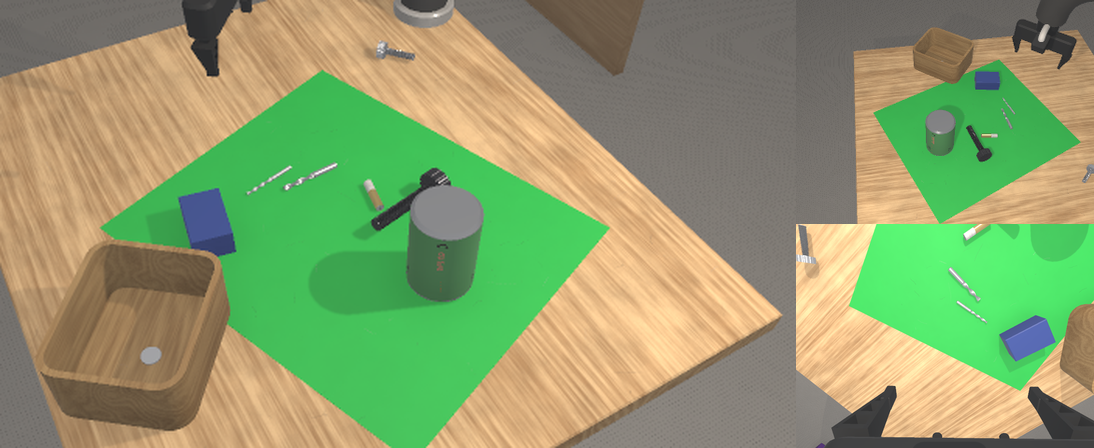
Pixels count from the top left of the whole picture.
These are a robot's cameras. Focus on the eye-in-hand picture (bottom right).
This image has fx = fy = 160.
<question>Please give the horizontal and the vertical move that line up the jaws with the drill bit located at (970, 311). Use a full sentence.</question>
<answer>To line the gripper up with the drill bit located at (970, 311), it should move 2.9 centimeters to the right and 3.7 centimeters up.</answer>
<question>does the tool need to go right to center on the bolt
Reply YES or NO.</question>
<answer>NO</answer>
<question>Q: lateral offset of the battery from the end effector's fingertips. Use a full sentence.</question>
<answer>Taken left-right from the claw, the battery is located 2.7 centimeters to the right.</answer>
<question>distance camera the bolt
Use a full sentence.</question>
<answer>The bolt sits 24.6 centimeters from the camera.</answer>
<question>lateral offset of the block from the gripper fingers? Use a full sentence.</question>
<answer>Measured sideways from the fingers, the position of the block is 12.1 centimeters to the right.</answer>
